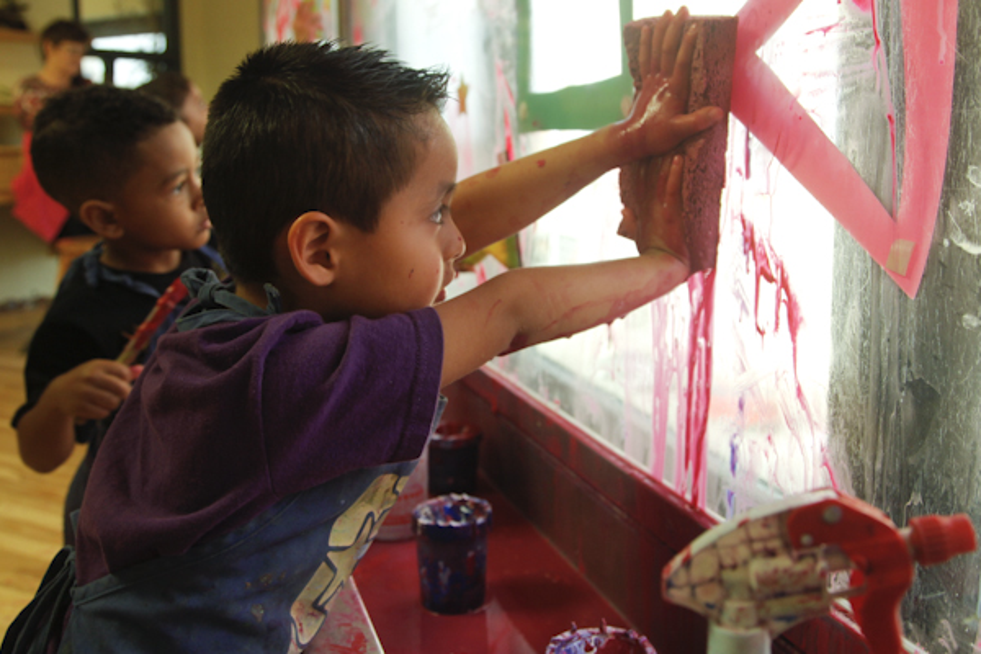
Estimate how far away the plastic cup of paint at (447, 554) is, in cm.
93.1
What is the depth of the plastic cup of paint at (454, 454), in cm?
124.4
